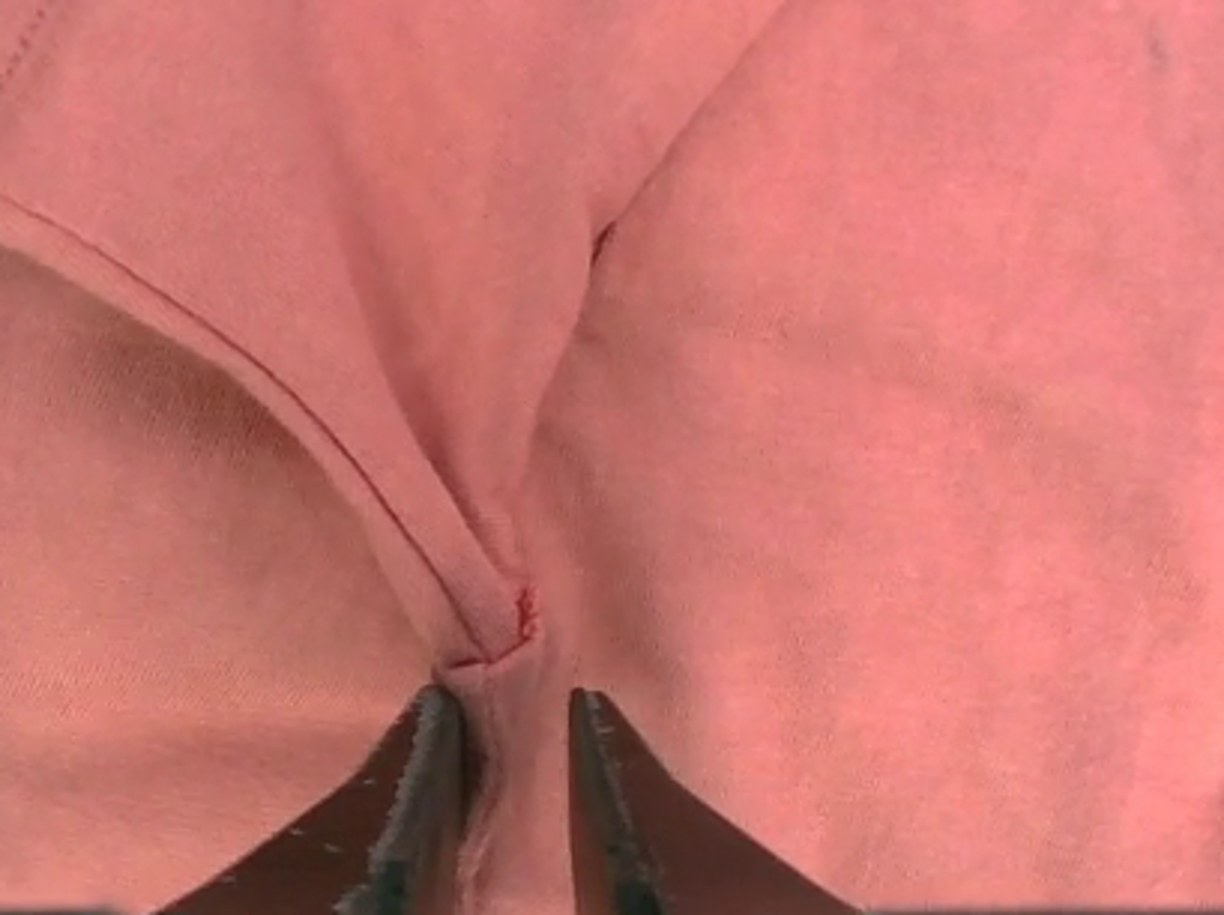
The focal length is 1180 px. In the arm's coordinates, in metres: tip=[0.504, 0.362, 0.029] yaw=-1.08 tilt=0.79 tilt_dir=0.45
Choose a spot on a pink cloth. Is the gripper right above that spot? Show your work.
Pink cloth: at (848, 300)
Going straight down, the gripper lands at: (510, 718)
Gap right in the picture ≈ 0.043 m
Gap up in the picture ≈ 0.052 m
Picture right, in the arm's axes = (cos(yaw), sin(yaw)) = (cos(-1.08), sin(-1.08)) = (0.471, -0.882)
Picture up, in the arm's axes = (-sin(yaw), cos(yaw)) = (0.882, 0.471)
Move = gap right × picture right + gap up × picture up = 0.043 × (0.471, -0.882) + 0.052 × (0.882, 0.471) = (0.066, -0.013) m
New position = tip + move = (0.504, 0.362) + (0.066, -0.013) = (0.570, 0.349) m
Distance to move = √(0.066² + (-0.013)²) = 0.067 m
Lined up (within 0.02 m)? 0.067 ≥ 0.02, so no
